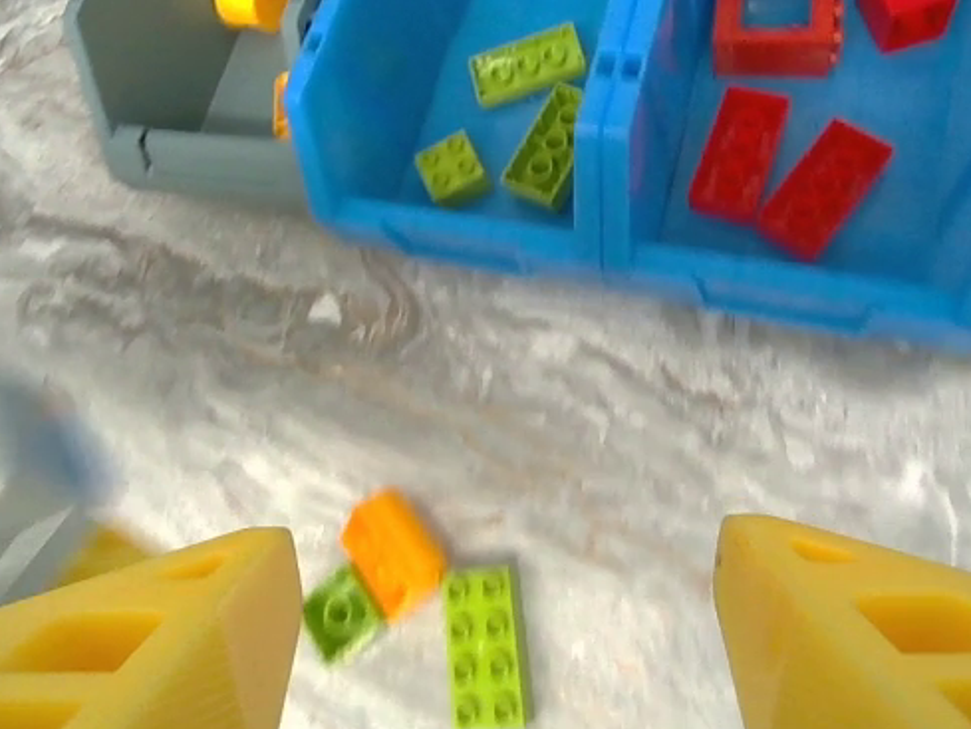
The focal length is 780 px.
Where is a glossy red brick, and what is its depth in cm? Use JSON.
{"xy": [827, 183], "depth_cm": 36.1}
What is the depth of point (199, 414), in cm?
43.5
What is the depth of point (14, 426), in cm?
13.6
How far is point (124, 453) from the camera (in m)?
0.44
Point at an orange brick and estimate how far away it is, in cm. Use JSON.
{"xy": [400, 559], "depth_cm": 34.1}
